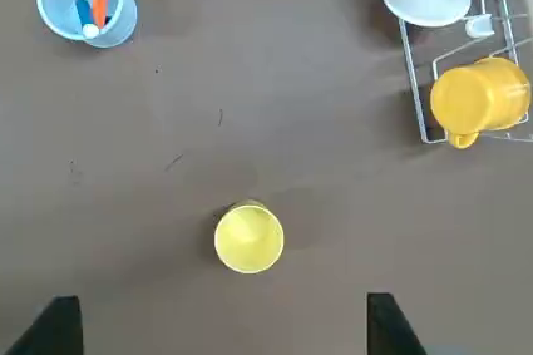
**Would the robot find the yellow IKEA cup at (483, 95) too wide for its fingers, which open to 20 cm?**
no

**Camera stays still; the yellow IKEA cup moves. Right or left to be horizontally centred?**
left

